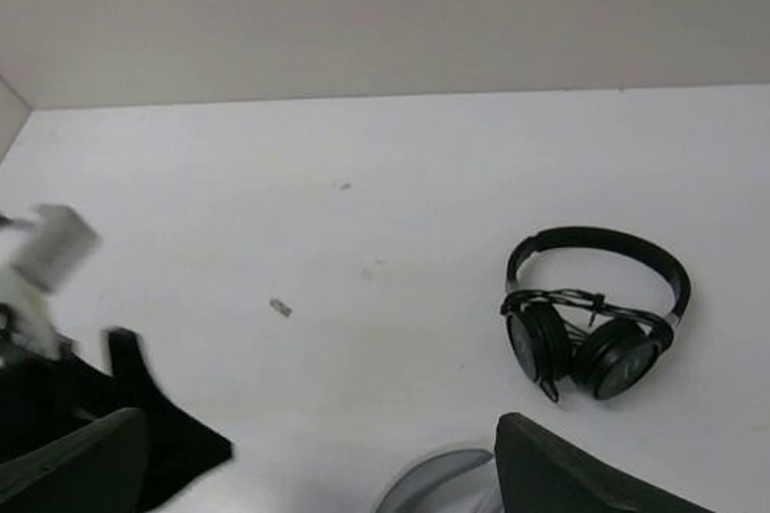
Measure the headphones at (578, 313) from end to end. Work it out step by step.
Actual span ≈ 14.2 cm
Opposite edges: (502, 313), (682, 313)
Apparent span = 682 - 502 = 180 px
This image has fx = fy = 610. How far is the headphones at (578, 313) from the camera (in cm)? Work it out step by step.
Distance = focal length * actual span / apparent span = 610 * 14.2 / 180 = 48.1 cm
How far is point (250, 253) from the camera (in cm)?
69.7
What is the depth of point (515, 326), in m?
0.526
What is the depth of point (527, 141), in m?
0.661
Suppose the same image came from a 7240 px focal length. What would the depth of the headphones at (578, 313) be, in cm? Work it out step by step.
Distance = focal length * actual span / apparent span = 7240 * 14.2 / 180 = 571.2 cm
